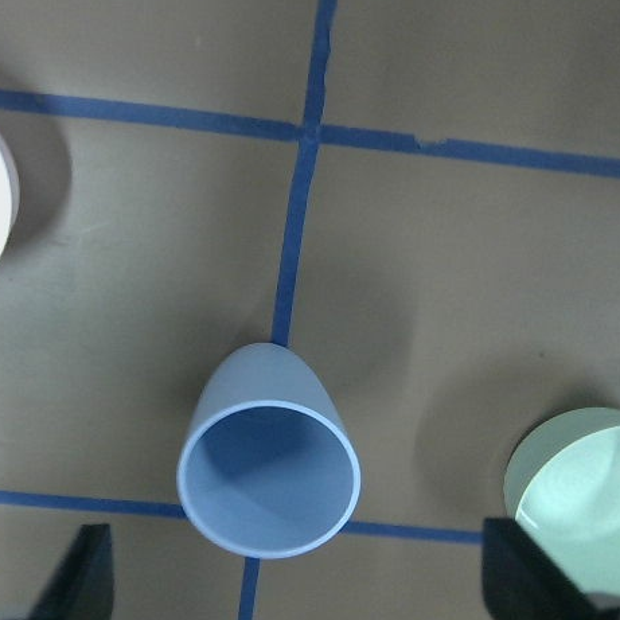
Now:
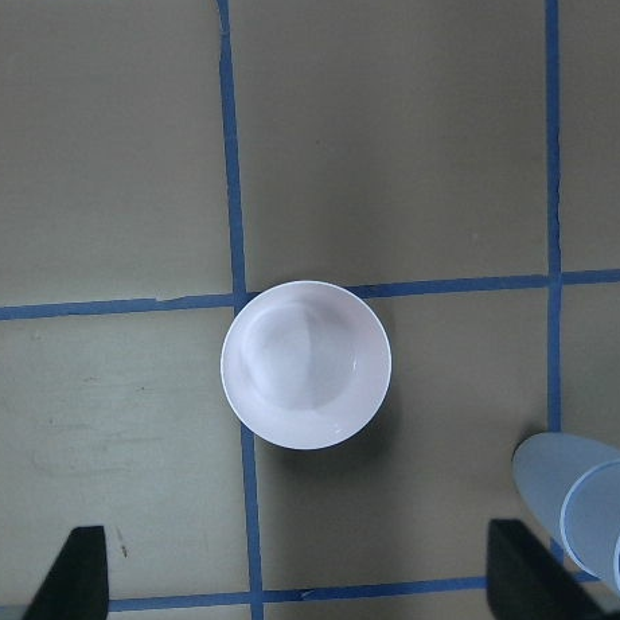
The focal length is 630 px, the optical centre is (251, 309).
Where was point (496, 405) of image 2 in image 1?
[206, 297]
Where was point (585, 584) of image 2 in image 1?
hidden
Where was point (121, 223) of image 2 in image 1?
out of view
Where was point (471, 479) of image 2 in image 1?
[162, 385]
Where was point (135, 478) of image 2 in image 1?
out of view
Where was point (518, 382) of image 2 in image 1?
[238, 271]
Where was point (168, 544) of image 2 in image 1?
out of view
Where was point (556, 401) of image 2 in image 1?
[287, 304]
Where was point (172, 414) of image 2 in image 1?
out of view
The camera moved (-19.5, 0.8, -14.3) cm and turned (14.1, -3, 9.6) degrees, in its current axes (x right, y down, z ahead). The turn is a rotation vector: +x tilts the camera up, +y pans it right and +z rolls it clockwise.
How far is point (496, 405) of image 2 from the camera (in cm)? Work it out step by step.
Match in image 1: (206, 297)
Lens distortion: small
Corrected for the turn = (206, 297) rotated by (-14.1, 3, -9.6) degrees = (250, 459)
Shift in x = 250 - 496 = -246 px
Pixels from centre = 250 - 251 = -1 px
Depth = (focal length × move right - pixels from centre × move ahead) / shift = (630 × (-19.5) - (-1) × (-14.3)) / (-246) = (-12285 - 14.3) / (-246) = -12299.3 / (-246) = 50.0 cm
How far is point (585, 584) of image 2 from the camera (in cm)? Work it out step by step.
Match in image 1: hidden, so can't triangulate
Depth ≈ 50.6 cm
